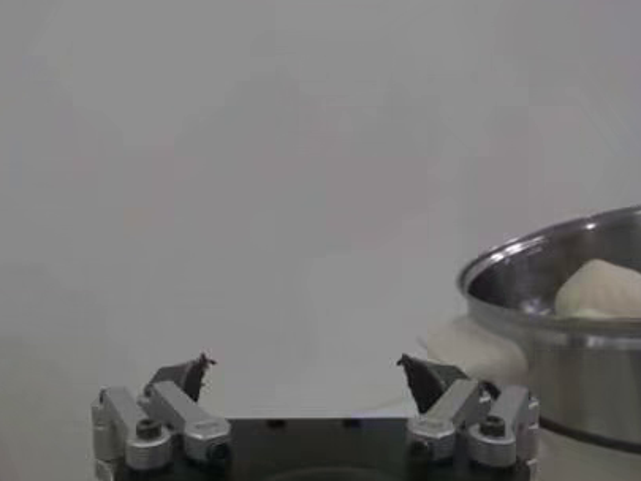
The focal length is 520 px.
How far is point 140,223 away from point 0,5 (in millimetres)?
298

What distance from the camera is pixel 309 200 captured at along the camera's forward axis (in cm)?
66.4

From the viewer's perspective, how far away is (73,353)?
25.39 inches

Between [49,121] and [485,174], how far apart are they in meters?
0.549

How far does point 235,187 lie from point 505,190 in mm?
352

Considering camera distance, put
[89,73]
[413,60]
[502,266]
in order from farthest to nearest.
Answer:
[413,60] → [89,73] → [502,266]

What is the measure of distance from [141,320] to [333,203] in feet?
0.944

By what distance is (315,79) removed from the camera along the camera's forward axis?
2.115 feet

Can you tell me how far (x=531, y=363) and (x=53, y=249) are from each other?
1.809ft

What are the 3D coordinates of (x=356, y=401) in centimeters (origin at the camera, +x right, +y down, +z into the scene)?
(4.8, 21.9, 71.4)

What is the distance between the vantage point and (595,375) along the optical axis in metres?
0.294

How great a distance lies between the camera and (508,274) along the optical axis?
0.458 m

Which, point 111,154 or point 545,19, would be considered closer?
point 111,154

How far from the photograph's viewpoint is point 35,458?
65.8 cm

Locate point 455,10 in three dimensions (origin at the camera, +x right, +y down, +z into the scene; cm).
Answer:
(16.5, -28.4, 66.1)

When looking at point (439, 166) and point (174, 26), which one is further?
point (439, 166)

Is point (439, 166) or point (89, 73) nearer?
point (89, 73)

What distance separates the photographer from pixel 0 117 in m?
0.592

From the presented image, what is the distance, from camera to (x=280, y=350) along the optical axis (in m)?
0.687

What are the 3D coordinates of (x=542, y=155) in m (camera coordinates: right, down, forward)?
(0.287, -0.110, 0.703)

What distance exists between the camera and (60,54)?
0.594 metres

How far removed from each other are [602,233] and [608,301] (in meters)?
0.097

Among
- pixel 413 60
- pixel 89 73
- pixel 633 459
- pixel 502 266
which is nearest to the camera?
pixel 633 459
